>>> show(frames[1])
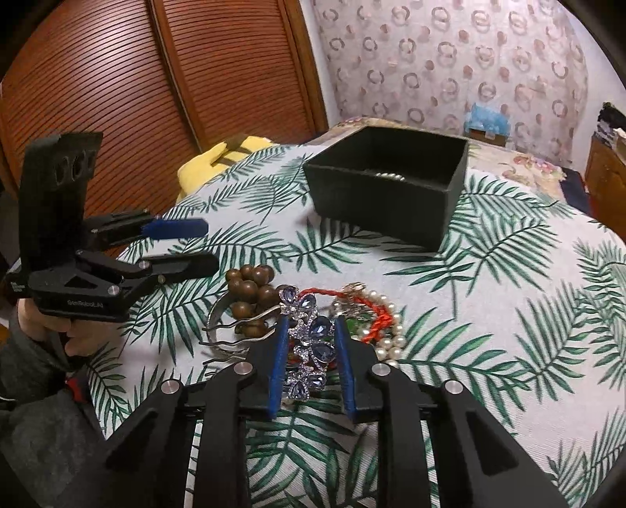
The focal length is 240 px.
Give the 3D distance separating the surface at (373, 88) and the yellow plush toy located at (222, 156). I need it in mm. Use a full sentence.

The distance separating the surface at (373, 88) and the yellow plush toy located at (222, 156) is roughly 1741 millimeters.

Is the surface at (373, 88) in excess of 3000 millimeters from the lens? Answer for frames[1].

no

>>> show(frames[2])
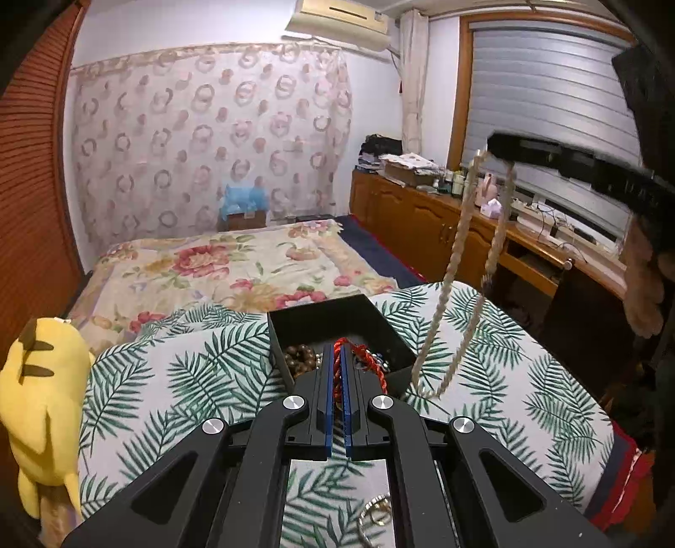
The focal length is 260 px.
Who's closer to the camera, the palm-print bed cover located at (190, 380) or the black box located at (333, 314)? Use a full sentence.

Weighing the palm-print bed cover located at (190, 380) against the black box located at (333, 314) for camera distance, the nearer is the palm-print bed cover.

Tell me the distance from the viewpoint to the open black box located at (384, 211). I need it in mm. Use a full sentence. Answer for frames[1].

The open black box located at (384, 211) has a depth from the camera of 180 millimeters.

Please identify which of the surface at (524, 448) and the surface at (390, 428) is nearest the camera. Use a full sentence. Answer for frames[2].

In the depth comparison of the surface at (524, 448) and the surface at (390, 428), the closer one is the surface at (390, 428).

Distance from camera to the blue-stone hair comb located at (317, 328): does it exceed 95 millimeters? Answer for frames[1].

yes

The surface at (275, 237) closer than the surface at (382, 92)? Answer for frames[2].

yes

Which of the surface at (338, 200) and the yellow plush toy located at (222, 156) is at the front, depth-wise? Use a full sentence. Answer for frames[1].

Out of the surface at (338, 200) and the yellow plush toy located at (222, 156), closest to the camera is the surface at (338, 200).

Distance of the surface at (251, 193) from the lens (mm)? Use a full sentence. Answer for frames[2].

The camera sees the surface at (251, 193) at a depth of 1866 millimeters.

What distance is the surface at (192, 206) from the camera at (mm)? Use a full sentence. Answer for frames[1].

The distance from the camera to the surface at (192, 206) is 340 millimeters.

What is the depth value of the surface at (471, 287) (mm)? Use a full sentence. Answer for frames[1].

The scene depth at the surface at (471, 287) is 144 millimeters.

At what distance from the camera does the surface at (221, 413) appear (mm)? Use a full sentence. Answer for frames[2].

The scene depth at the surface at (221, 413) is 229 millimeters.

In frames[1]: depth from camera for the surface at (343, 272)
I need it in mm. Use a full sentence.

The surface at (343, 272) sits 182 millimeters from the camera.

